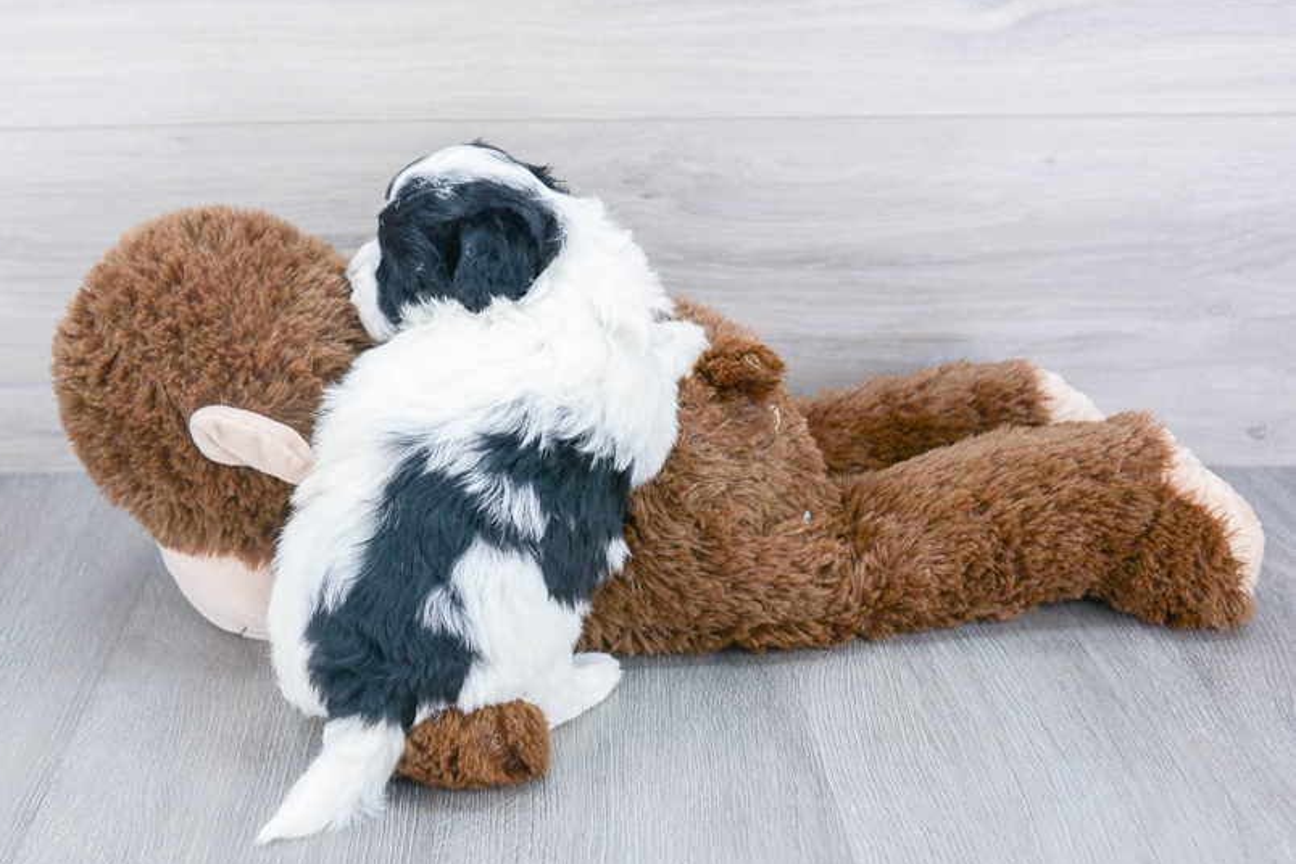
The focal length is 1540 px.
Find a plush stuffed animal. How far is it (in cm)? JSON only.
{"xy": [719, 506], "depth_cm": 74.6}
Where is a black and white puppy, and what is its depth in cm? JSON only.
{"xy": [468, 469], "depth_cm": 66.1}
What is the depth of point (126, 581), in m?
0.854
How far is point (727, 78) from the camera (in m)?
0.839
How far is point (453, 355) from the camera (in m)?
0.672
